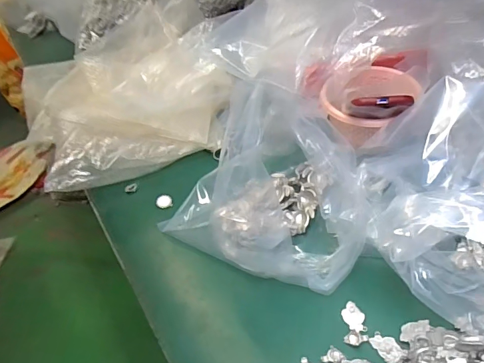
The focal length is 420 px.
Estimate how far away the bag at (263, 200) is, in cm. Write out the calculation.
Opposite edges: (199, 179), (358, 258)
Real size: about 23.7 cm
Size in the image = sqrt((358 - 199)^2 + (258 - 179)^2) = 178 px
Distance = focal length * real size / size in the image = 420 * 23.7 / 178 = 55.9 cm
